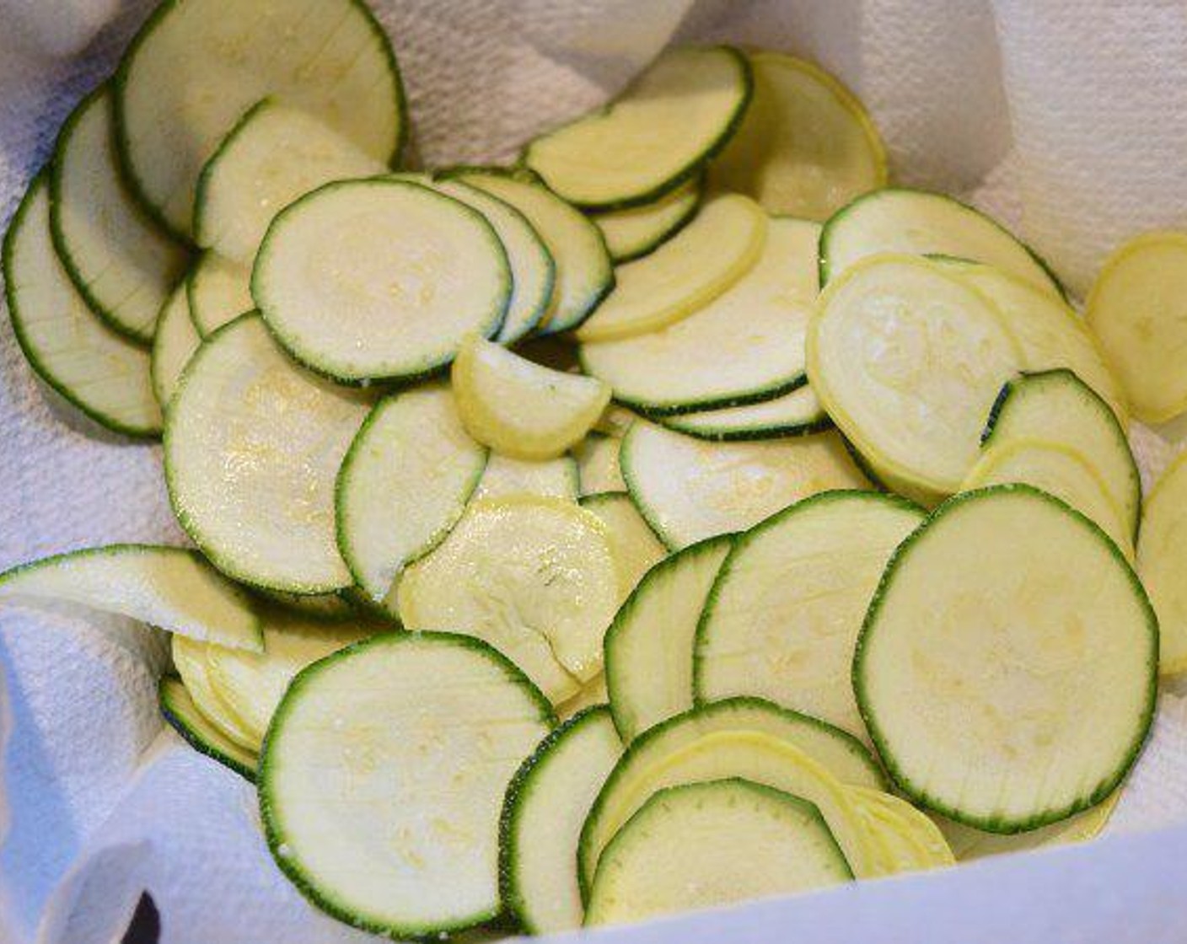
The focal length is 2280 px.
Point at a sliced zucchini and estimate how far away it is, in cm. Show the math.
Location: (1008, 662)
Opposite edges: (1003, 831), (1015, 485)
Apparent size = √((1015 - 1003)² + (831 - 485)²) = 346 px
Physical size ≈ 5.1 cm
Distance = focal length × physical size / apparent size = 2280 × 5.1 / 346 = 33.6 cm
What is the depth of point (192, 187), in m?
0.397
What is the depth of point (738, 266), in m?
0.397
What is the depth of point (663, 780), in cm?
32.5
